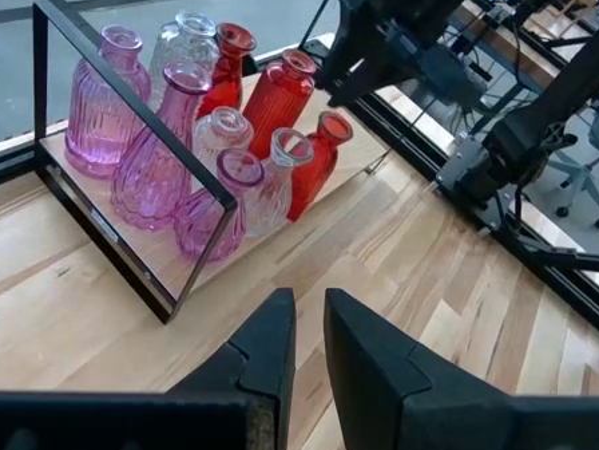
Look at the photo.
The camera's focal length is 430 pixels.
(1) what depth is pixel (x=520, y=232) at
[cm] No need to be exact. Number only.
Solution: 73
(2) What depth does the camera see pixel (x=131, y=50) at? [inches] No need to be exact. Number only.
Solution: 13
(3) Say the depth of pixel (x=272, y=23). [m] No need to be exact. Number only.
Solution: 2.74
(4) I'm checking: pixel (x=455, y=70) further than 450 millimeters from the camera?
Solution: No
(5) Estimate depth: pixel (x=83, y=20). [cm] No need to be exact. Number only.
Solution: 191
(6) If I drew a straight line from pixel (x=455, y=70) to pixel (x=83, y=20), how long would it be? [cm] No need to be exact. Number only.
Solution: 211
